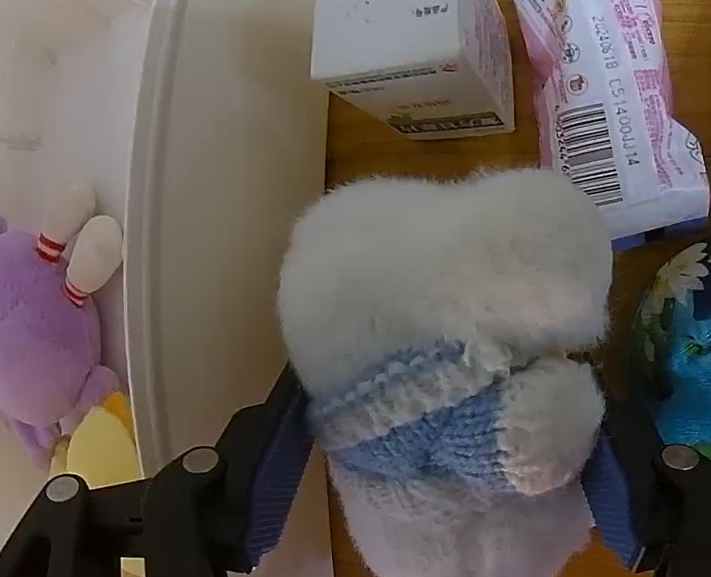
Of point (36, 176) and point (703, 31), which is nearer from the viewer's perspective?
point (703, 31)

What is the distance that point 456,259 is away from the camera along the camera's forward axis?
8.4cm

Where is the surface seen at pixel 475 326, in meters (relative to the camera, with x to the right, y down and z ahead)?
(0.020, 0.007, 0.084)

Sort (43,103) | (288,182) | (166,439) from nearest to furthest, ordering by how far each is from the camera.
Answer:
(166,439), (288,182), (43,103)

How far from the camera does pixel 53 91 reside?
0.242 metres

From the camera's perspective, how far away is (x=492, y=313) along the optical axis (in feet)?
0.271

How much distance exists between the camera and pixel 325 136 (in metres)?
0.184

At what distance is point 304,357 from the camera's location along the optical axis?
3.80 inches

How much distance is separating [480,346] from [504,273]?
1.3cm

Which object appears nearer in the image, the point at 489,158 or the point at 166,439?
the point at 166,439

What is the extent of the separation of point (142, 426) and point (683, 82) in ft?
0.612

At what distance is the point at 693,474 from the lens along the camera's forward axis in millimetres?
63

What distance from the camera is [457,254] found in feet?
0.276

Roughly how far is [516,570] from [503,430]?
4.4 cm

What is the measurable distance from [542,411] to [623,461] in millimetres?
17

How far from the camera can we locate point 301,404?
0.099m

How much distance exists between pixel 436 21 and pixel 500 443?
9.3cm

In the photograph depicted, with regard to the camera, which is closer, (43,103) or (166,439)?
(166,439)

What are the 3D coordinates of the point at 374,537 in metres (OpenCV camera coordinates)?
(0.002, 0.056, 0.102)

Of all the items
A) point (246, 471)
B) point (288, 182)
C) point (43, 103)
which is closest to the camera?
point (246, 471)

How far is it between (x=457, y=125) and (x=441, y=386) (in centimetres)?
10.1

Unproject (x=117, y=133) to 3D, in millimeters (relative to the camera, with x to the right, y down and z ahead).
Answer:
(-129, -77, 234)

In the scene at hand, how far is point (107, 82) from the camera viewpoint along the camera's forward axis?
0.240m
